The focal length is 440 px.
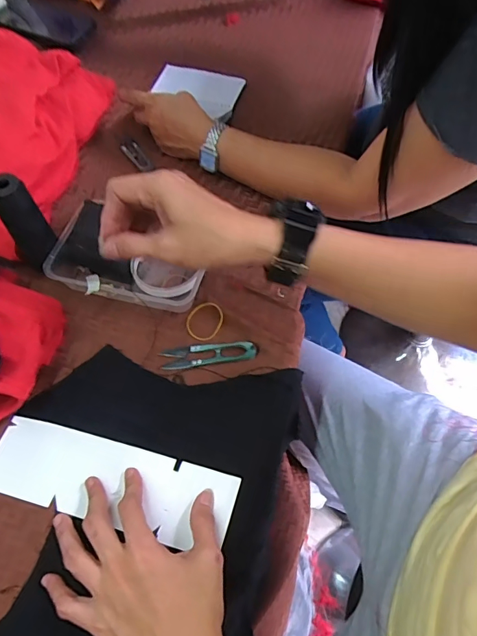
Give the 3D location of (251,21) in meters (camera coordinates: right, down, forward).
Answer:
(0.026, -0.521, 0.805)

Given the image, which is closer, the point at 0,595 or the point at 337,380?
the point at 0,595

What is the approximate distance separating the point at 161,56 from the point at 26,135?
317 mm

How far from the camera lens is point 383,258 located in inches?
13.52

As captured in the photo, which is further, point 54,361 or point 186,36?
point 186,36

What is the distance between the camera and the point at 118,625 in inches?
12.29

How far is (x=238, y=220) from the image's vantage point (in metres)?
0.34

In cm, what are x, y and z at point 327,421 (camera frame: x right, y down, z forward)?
(11.8, 13.7, 56.6)

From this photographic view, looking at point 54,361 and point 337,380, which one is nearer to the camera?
point 54,361

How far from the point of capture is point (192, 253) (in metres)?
0.34

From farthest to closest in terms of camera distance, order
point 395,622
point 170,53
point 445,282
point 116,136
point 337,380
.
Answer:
point 170,53, point 116,136, point 337,380, point 395,622, point 445,282

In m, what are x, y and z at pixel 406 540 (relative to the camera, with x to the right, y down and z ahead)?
(0.177, 0.233, 0.441)

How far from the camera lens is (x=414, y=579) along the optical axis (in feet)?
1.27

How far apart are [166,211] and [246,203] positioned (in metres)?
0.26

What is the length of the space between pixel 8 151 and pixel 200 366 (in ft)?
1.20

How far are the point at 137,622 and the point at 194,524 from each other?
8.0cm

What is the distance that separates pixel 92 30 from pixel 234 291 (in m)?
0.56

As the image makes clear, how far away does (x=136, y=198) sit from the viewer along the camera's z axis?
350 millimetres

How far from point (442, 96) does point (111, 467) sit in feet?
1.50

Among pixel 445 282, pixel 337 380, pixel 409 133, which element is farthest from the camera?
pixel 337 380

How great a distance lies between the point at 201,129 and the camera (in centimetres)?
58.4

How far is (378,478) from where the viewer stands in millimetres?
498

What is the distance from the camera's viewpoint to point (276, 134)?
679mm
